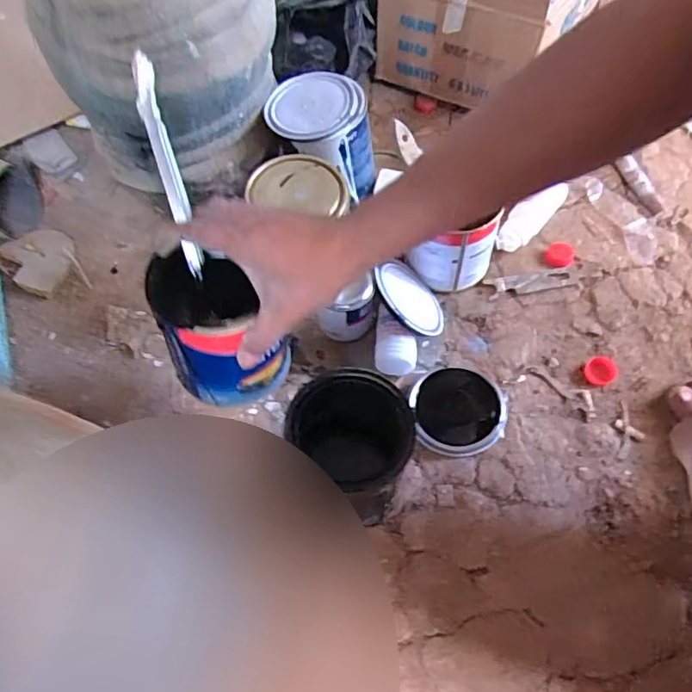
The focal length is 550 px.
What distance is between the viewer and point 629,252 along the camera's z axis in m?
0.683

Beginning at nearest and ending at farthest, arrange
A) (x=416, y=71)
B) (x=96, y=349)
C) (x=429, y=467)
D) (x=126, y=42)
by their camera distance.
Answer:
(x=126, y=42) < (x=429, y=467) < (x=96, y=349) < (x=416, y=71)

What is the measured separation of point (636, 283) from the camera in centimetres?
65.8

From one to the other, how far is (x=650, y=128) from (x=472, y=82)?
0.472m

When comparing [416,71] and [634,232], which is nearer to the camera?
[634,232]

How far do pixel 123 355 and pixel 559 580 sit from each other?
51.2 cm

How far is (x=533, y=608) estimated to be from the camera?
1.648 feet

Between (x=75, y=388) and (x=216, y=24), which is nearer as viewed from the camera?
(x=216, y=24)

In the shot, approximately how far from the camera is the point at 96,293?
0.666 meters

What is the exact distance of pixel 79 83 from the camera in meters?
0.504

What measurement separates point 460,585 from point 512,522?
80mm

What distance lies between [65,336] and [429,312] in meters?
0.422

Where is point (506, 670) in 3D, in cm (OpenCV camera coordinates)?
(14.0, 28.3, 48.1)

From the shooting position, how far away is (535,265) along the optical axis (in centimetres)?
67.3

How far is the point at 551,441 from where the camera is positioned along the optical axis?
1.880 ft

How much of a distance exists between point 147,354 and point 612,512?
1.714 ft

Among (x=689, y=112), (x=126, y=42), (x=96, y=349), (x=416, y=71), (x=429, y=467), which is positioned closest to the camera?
(x=689, y=112)

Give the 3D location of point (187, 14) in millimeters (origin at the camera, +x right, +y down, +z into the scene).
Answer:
(-135, -282, 469)

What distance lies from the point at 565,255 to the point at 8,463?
639mm

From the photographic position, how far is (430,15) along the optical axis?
702 mm

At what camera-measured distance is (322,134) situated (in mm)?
601

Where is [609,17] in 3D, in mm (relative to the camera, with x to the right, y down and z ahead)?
(145, -180, 303)

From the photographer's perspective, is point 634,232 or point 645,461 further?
point 634,232
